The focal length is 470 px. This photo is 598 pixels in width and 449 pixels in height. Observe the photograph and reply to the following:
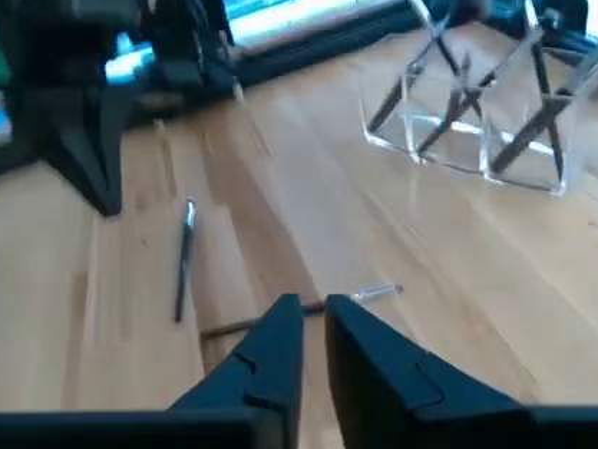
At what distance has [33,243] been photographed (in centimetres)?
44.2

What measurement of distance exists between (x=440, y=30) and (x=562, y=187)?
0.501 ft

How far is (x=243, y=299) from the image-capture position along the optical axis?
13.13 inches

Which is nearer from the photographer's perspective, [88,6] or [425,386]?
[425,386]

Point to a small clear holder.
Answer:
[482, 138]

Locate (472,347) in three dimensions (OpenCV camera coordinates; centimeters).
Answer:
(9.9, 7.1, 27.0)

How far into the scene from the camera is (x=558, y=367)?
25.1 centimetres

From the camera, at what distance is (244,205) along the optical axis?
0.41 metres

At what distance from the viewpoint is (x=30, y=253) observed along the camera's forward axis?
1.408ft

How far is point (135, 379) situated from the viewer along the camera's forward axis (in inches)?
11.79

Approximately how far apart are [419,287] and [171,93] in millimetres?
405

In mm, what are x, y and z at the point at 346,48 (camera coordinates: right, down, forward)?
(60, -226, 603)

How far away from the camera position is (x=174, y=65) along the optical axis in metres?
0.55

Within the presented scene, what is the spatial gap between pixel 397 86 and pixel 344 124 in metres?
0.08

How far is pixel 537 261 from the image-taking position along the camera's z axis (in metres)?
0.31

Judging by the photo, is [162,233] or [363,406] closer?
[363,406]

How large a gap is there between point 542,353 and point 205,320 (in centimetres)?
21.0

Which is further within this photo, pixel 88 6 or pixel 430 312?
pixel 430 312
